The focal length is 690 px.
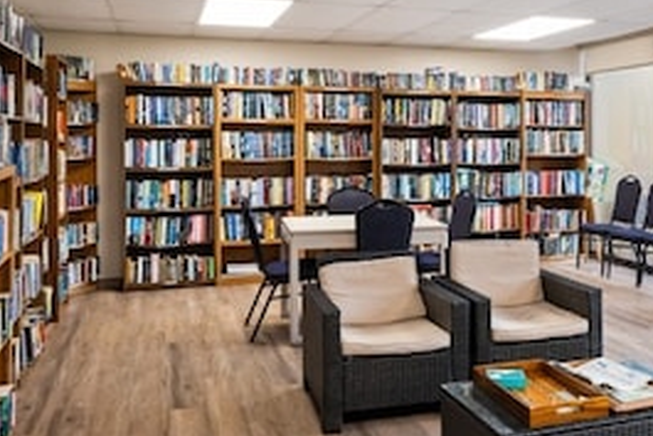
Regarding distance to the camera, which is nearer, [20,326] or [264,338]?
[20,326]

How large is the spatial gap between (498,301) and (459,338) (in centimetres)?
49

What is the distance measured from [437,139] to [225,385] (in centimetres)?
387

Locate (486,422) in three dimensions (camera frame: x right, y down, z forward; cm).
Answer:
(55, 68, 236)

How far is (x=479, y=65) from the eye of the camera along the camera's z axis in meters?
7.35

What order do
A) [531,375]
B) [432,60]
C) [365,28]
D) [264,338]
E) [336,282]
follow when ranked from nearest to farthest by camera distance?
[531,375], [336,282], [264,338], [365,28], [432,60]

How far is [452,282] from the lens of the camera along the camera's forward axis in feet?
12.0

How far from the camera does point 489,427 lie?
2335mm

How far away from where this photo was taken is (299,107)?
6.46m

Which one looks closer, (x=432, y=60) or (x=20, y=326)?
(x=20, y=326)

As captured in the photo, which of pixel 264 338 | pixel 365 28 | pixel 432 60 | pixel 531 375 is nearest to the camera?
pixel 531 375

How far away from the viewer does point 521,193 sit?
7014mm

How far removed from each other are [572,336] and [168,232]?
158 inches

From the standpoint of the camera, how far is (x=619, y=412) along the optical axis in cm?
231

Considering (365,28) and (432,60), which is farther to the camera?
(432,60)

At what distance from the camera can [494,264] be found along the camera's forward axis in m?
3.70

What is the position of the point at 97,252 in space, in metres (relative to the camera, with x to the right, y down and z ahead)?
(-2.00, 0.27, 6.57)

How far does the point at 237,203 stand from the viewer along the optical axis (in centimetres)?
646

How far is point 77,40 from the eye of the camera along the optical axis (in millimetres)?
6414

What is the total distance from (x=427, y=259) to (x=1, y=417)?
2.66 metres

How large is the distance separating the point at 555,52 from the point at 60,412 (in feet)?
20.3

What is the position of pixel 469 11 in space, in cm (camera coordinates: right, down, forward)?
(115, -165, 523)

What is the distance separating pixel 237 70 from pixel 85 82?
4.22 feet
